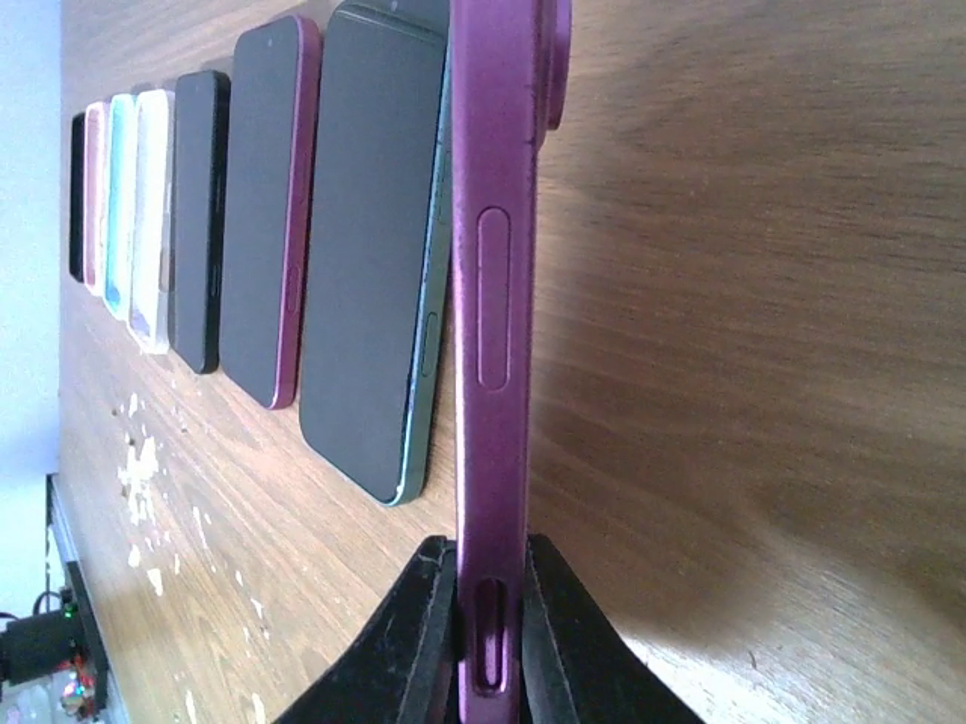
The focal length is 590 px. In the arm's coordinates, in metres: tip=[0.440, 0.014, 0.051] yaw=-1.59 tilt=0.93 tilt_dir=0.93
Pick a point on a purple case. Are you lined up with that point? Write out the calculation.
Purple case: at (510, 44)
Spot straight below the gripper: (625, 526)
Offset right in the image: about 0.037 m (measured parallel to the ground, though from here the point appears left of the landing spot)
Offset up in the image: about 0.059 m
Image right, in the arm's axes = (cos(yaw), sin(yaw)) = (cos(-1.59), sin(-1.59)) = (-0.019, -1.000)
Image up, in the arm's axes = (-sin(yaw), cos(yaw)) = (1.000, -0.019)
Move = offset right * image right + offset up * image up = 0.037 * (-0.019, -1.000) + 0.059 * (1.000, -0.019) = (0.058, -0.038) m
Target = tip + move = (0.440, 0.014) + (0.058, -0.038) = (0.498, -0.024) m
Length of the move = sqrt(0.058^2 + (-0.038)^2) = 0.069 m
Lined up (within 0.02 m)? 0.069 >= 0.02, so no
